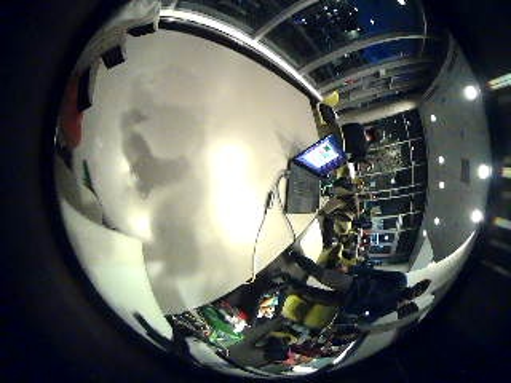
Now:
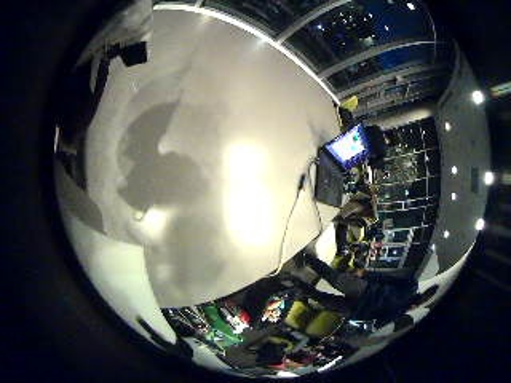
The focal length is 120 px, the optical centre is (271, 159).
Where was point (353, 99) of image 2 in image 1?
[334, 95]
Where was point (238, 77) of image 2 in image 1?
[194, 102]
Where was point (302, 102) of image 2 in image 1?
[271, 113]
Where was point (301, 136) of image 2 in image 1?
[268, 152]
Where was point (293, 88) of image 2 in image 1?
[260, 98]
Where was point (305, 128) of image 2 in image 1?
[274, 141]
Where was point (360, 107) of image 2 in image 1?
[342, 101]
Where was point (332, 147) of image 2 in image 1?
[304, 158]
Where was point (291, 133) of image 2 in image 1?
[256, 151]
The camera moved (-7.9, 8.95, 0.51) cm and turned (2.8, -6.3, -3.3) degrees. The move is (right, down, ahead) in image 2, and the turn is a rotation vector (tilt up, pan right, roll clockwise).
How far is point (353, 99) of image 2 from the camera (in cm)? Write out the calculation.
In image 1: (334, 95)
Lens distortion: too large to triangulate
Depth ≈ 173.0 cm
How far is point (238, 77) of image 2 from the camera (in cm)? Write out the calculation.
In image 1: (194, 102)
Lens distortion: too large to triangulate
Depth ≈ 31.7 cm
